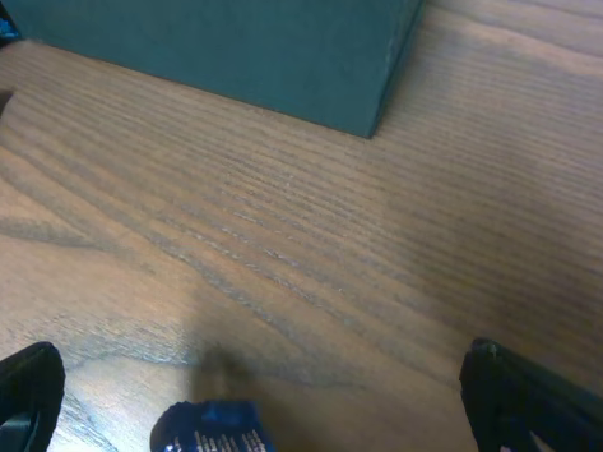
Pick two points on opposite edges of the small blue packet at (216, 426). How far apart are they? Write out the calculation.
True size ≈ 3.1 cm
Endpoints: (156, 426), (260, 426)
Size in pixels = 260 - 156 = 104 px
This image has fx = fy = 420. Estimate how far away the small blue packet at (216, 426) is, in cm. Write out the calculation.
Distance = focal length · true size / size in pixels = 420 · 3.1 / 104 = 12.5 cm
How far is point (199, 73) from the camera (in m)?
0.197
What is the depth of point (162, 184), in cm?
18.3
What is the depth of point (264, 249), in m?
0.165
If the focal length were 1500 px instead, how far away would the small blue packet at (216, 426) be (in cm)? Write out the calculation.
Distance = focal length · true size / size in pixels = 1500 · 3.1 / 104 = 44.7 cm
